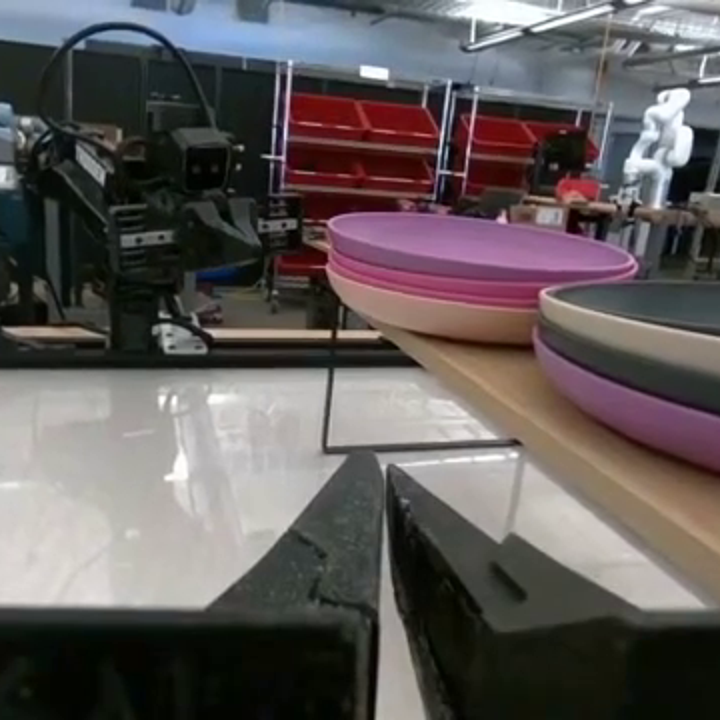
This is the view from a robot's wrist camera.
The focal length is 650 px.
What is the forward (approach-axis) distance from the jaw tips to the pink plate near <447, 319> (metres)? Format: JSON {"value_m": 0.224}
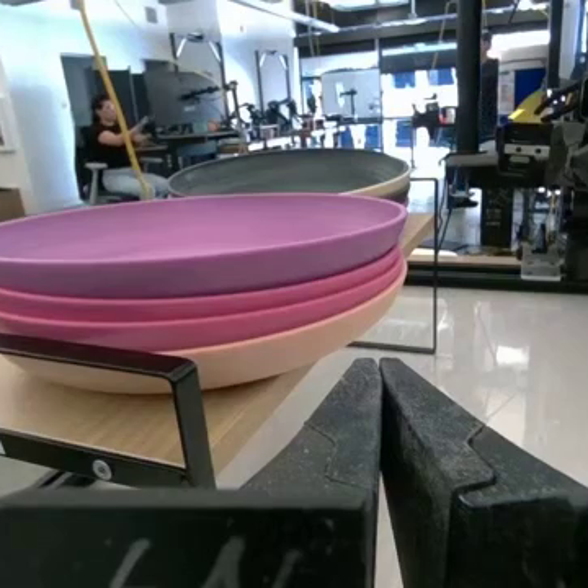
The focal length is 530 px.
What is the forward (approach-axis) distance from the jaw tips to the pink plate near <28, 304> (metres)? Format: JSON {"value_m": 0.060}
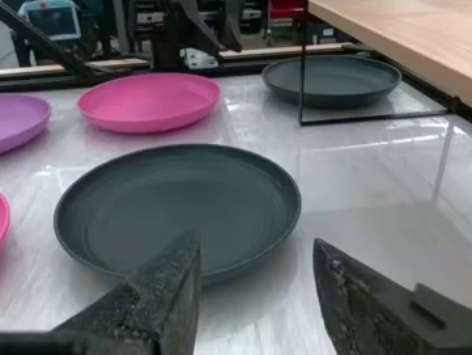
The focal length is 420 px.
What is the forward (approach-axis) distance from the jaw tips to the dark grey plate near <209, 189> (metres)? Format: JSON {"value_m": 0.260}
